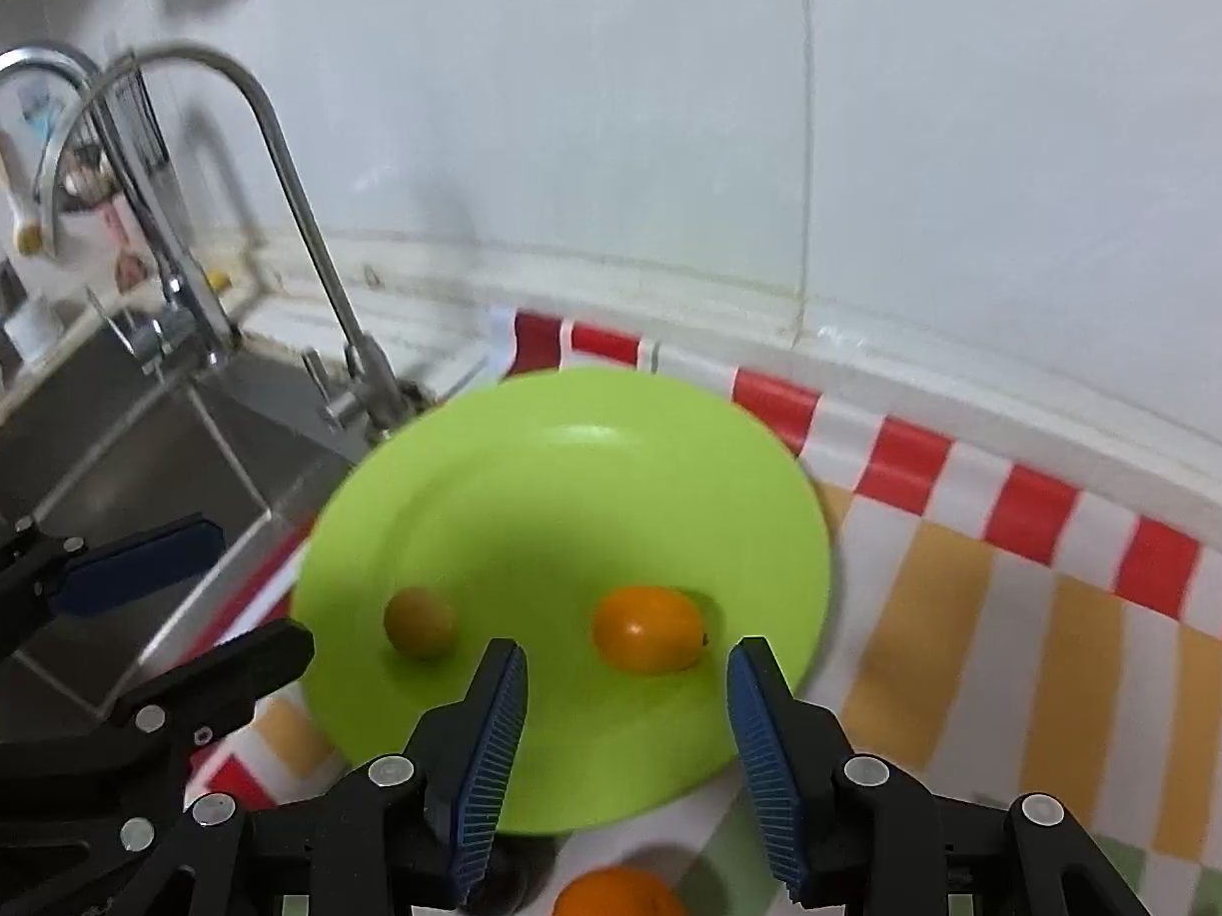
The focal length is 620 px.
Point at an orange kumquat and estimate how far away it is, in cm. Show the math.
Location: (649, 628)
Opposite edges: (591, 630), (707, 630)
Span in pixels = 707 - 591 = 116 px
Actual span: about 3.9 cm
Depth = focal length * actual span / span in pixels = 620 * 3.9 / 116 = 20.8 cm
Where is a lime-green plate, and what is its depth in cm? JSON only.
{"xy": [517, 482], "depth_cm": 27.7}
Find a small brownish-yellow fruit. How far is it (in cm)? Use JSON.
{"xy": [420, 620], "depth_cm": 21.1}
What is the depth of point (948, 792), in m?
0.169
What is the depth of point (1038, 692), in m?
0.185
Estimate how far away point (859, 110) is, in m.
0.186
